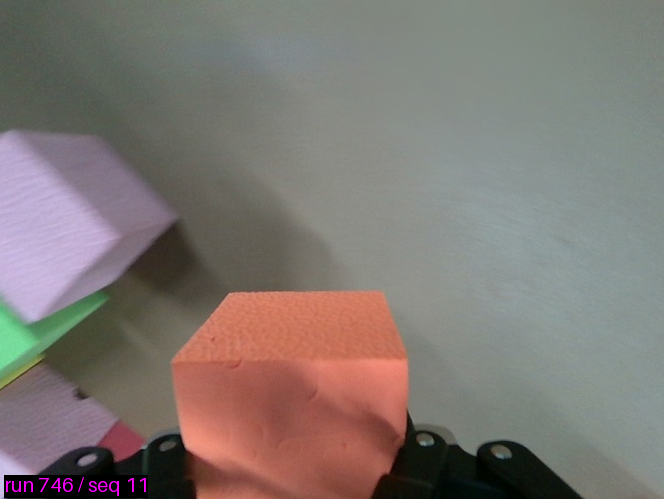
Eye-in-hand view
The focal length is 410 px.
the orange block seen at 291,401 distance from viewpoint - 103 millimeters.
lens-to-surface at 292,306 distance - 142 millimeters.
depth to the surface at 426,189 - 222 millimeters.
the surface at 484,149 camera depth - 217 millimeters.
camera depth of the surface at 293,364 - 101 millimeters.
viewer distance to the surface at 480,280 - 233 millimeters.
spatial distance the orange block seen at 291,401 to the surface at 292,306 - 43 millimeters.
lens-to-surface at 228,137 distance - 220 millimeters.
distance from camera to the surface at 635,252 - 227 millimeters.
